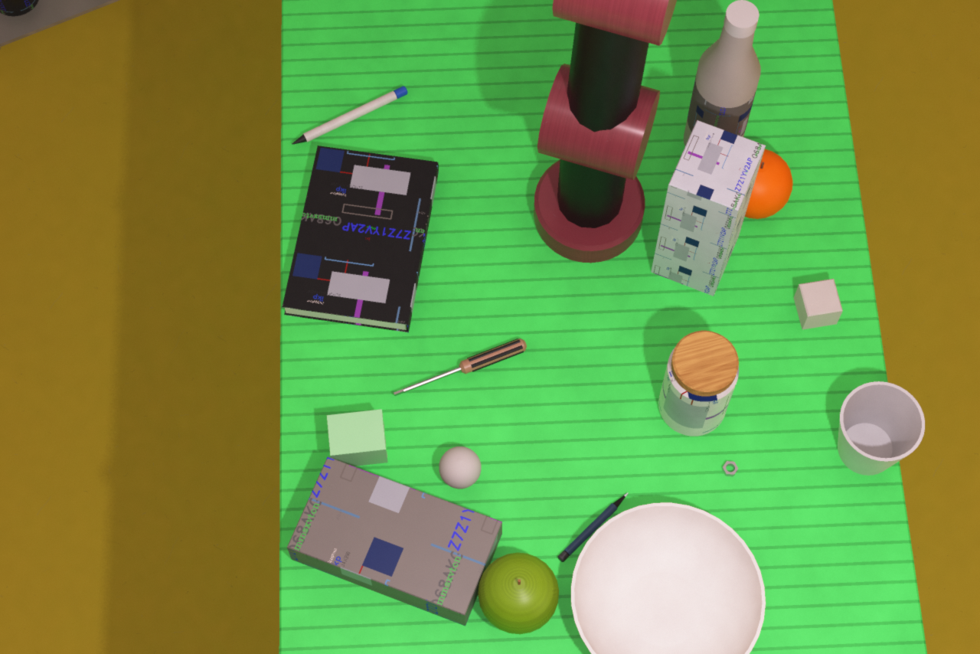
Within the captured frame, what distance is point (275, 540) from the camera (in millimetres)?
2357

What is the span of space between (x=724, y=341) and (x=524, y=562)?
26.9cm

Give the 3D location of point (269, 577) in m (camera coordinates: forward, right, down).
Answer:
(2.337, -0.297, 0.336)

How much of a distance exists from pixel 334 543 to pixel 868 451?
51.3cm

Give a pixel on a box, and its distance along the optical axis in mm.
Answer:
(706, 207), 1569 mm

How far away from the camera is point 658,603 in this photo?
1.595 meters

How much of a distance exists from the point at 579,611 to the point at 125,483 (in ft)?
3.331

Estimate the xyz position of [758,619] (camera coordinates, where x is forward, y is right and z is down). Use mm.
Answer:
(1546, 239, 260)

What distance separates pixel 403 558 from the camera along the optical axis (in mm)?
1572

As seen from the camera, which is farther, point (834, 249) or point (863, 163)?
point (863, 163)

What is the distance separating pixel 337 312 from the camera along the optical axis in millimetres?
1693

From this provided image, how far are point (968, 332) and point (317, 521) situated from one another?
123.7cm

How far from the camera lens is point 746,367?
1692mm

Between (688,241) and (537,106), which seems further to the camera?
(537,106)

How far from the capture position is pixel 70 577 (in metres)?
2.336

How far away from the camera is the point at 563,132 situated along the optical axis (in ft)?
5.100

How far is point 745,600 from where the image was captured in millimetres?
1573

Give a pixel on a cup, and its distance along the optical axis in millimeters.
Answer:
(878,427), 1663 millimeters

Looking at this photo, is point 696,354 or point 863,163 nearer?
point 696,354
